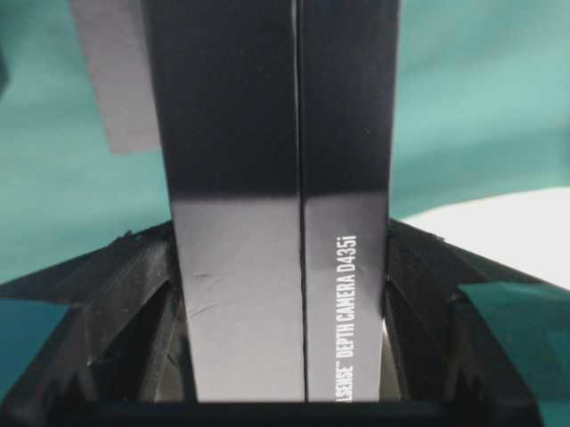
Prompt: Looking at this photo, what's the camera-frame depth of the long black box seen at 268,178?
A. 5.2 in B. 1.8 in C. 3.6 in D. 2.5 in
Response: A

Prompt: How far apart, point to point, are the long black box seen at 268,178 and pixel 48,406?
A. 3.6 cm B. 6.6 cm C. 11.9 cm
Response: B

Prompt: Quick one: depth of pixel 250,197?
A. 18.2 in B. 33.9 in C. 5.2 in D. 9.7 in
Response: C

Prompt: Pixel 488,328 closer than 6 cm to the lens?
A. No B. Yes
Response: A

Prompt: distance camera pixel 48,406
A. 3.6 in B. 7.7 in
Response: A

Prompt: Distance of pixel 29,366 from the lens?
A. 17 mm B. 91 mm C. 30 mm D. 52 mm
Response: B

